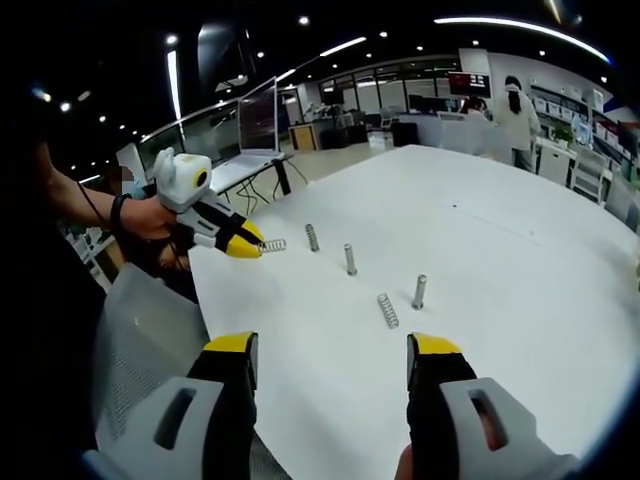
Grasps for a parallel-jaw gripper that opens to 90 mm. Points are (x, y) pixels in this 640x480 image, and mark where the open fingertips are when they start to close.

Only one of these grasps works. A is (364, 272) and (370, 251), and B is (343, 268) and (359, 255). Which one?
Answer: B

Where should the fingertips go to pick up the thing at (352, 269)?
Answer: [[338, 271], [361, 252]]

